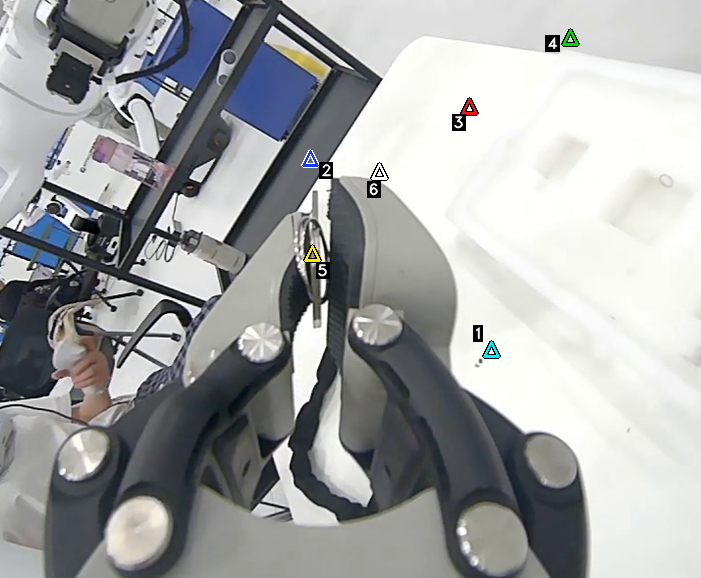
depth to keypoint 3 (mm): 569
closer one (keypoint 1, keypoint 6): keypoint 1
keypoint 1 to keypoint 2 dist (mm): 1013
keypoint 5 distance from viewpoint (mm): 108
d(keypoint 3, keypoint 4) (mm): 984
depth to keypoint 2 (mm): 1331
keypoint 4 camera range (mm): 1261
